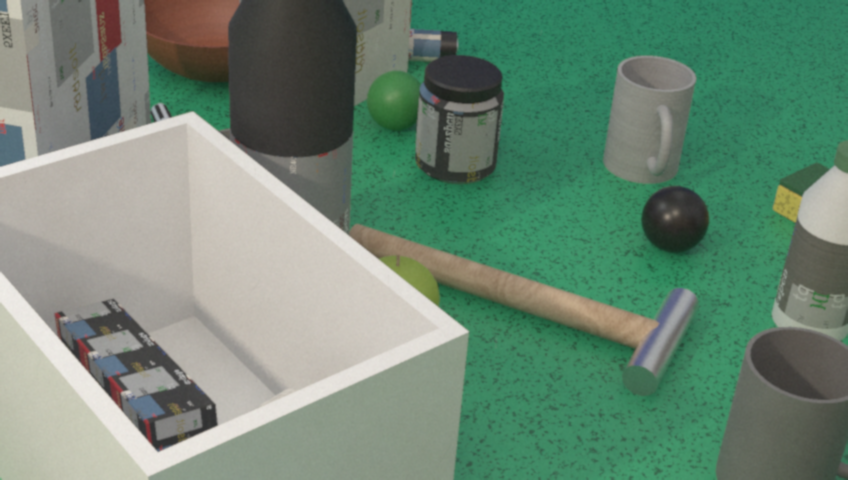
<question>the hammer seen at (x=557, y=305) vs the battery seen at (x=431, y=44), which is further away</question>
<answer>the battery</answer>
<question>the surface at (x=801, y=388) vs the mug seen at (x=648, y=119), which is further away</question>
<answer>the mug seen at (x=648, y=119)</answer>
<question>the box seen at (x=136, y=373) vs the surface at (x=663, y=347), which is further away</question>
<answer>the surface at (x=663, y=347)</answer>
